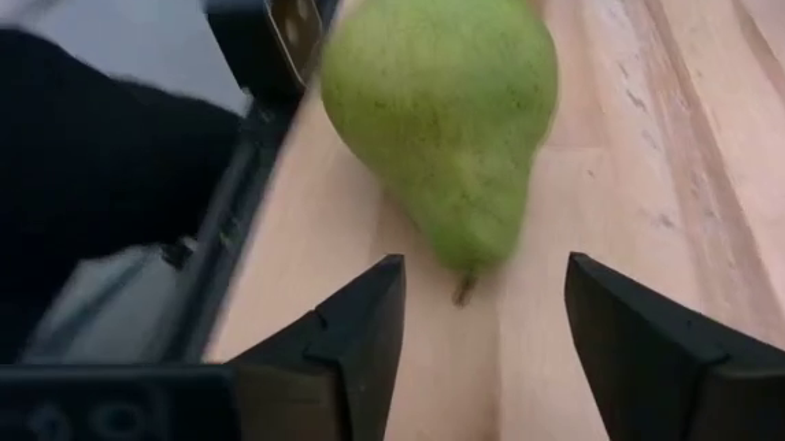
What about the green pear at (440, 78), within 3 cm of the jaw tips? Return JSON.
Answer: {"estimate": false}
